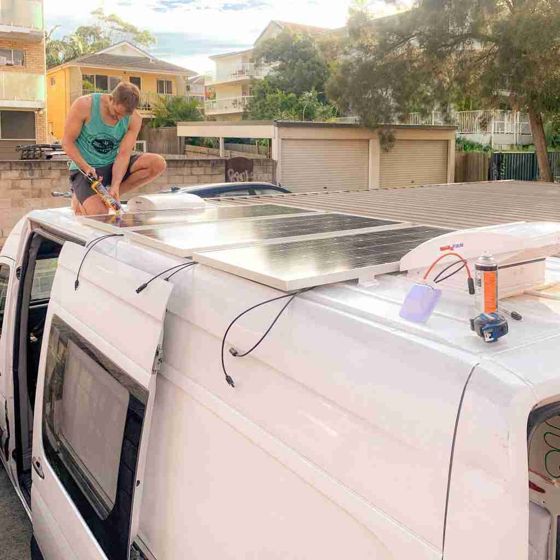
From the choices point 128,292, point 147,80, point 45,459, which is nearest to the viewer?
point 128,292

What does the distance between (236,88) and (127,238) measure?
50.5 metres

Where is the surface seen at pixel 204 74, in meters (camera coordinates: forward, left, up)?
(51.78, 5.66, 15.51)

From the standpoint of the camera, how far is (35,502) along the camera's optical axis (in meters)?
2.86

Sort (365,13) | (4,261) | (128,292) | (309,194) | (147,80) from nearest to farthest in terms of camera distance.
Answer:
(128,292) → (4,261) → (309,194) → (365,13) → (147,80)

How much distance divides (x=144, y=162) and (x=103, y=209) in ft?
2.55

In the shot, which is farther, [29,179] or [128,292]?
[29,179]

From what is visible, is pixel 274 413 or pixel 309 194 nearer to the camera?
pixel 274 413

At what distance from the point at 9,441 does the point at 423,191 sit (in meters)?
3.44

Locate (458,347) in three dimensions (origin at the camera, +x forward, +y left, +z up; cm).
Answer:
(120, -31, -12)

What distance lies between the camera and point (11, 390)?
352 cm

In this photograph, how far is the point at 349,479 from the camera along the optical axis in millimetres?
1273

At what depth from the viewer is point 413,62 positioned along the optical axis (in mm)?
22828

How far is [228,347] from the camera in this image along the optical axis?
1.67 metres

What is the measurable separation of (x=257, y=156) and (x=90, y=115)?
17883 mm

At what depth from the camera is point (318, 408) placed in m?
1.37

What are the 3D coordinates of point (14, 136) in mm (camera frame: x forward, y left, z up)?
(31234, 12061, 6521)

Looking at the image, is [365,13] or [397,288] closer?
[397,288]

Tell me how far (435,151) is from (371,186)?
3457mm

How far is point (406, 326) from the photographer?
1314 millimetres

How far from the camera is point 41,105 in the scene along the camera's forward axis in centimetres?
3042

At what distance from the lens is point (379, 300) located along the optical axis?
4.97 feet

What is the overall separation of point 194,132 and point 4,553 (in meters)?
23.1
